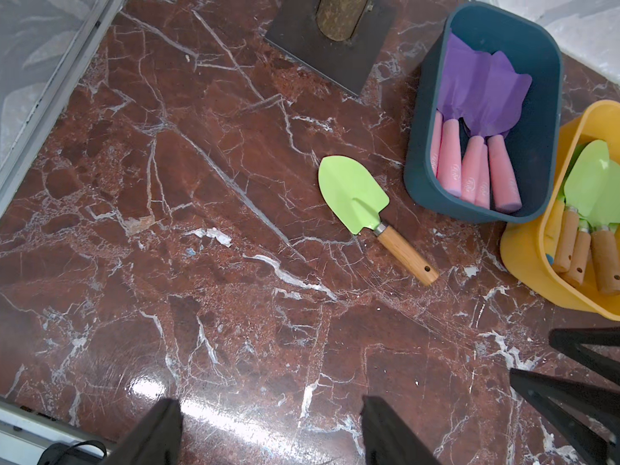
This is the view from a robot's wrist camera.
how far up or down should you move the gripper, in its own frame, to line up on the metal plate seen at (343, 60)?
up 0.131 m
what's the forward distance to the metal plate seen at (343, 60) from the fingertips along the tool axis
0.389 m
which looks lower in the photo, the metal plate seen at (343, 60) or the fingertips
the fingertips
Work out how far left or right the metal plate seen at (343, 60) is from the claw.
right 0.100 m
